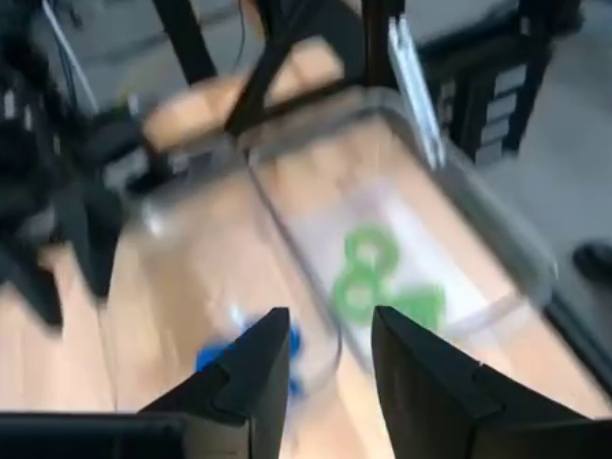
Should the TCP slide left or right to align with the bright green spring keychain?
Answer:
Right
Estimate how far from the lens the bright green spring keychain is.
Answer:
About 42.6cm
